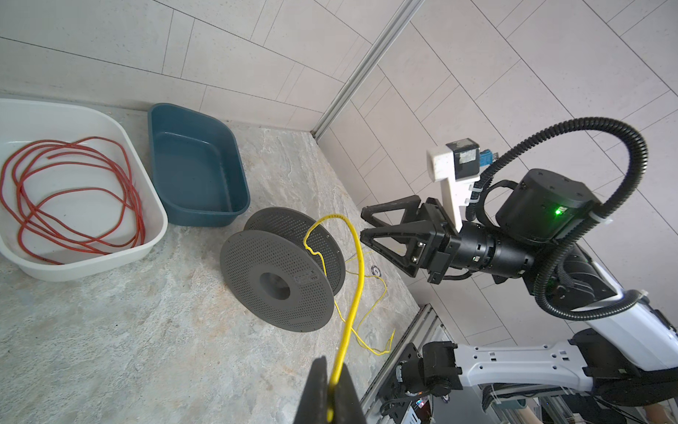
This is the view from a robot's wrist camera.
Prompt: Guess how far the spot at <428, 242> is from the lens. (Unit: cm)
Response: roughly 28.0 cm

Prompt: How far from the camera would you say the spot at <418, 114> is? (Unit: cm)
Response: roughly 80.3 cm

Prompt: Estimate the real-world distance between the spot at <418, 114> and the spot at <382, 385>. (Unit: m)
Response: roughly 0.712 m

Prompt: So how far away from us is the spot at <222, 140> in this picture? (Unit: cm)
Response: roughly 56.7 cm

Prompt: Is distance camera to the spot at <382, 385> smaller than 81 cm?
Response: yes

